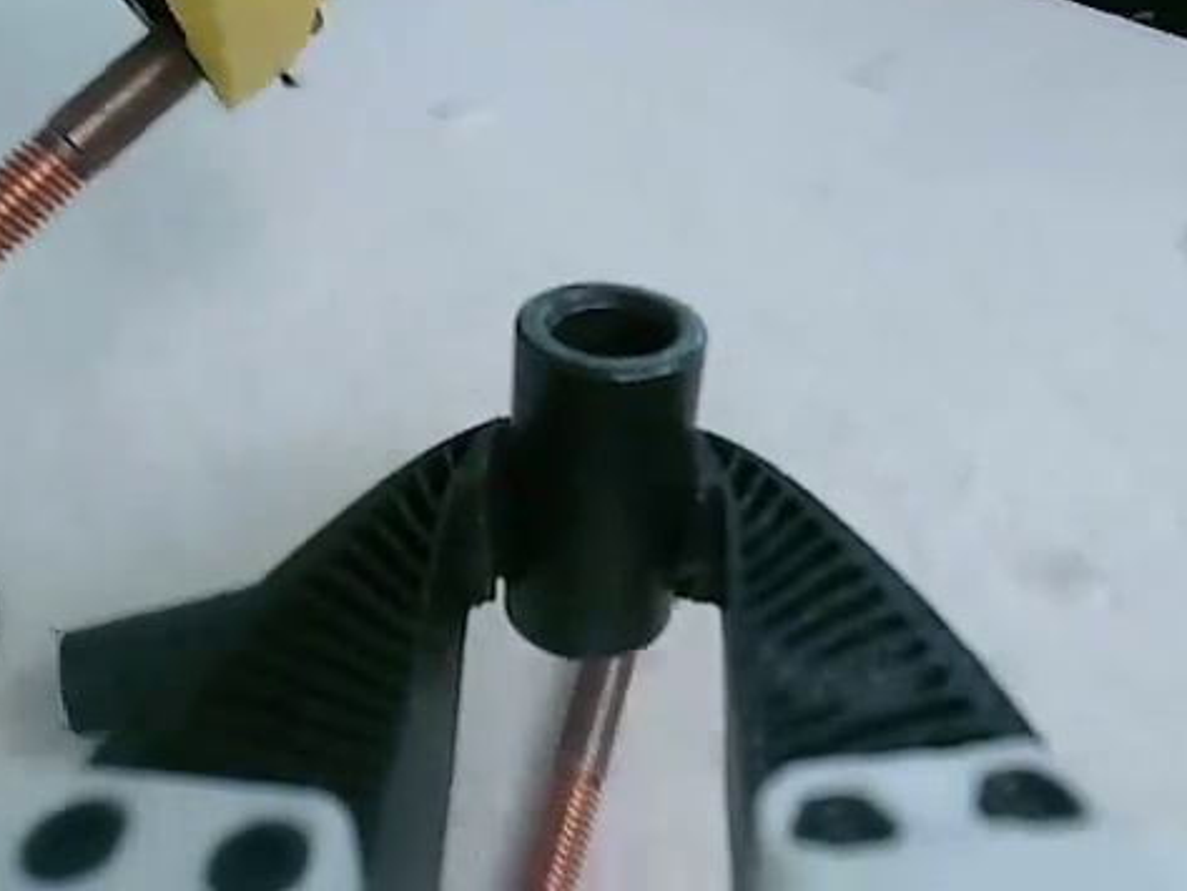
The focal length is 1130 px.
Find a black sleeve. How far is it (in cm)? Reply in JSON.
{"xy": [606, 402], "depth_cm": 11.9}
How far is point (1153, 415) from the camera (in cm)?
27.1
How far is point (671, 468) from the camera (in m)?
0.12
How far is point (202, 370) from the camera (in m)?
0.25
